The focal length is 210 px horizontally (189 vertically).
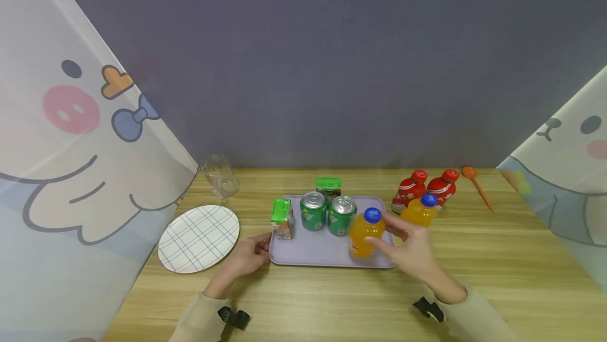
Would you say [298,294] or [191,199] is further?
[191,199]

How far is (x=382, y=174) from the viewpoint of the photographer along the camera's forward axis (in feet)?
2.317

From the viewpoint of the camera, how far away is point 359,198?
0.630m

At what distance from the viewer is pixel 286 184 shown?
0.682 metres

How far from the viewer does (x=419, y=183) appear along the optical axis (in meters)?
0.497

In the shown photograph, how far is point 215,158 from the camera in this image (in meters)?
0.604

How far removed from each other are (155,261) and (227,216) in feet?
0.627

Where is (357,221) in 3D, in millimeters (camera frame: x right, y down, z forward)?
(101, 109, 414)

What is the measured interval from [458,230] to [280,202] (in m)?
0.465

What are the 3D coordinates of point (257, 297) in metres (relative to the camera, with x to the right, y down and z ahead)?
(-0.102, 0.299, 0.457)

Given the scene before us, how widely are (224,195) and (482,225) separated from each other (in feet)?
2.318

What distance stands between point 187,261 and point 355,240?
0.400 meters

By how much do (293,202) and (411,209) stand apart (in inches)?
12.04

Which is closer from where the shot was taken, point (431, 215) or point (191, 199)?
point (431, 215)

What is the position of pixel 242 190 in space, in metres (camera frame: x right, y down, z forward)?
(-0.200, 0.069, 0.674)

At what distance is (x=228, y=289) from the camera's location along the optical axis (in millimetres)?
397

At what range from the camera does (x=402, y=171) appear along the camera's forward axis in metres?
0.716

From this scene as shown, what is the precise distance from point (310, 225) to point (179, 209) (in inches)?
15.37

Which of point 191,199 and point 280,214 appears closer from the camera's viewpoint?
point 280,214

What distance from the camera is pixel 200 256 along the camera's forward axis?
0.518 m

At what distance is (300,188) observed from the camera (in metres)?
0.671
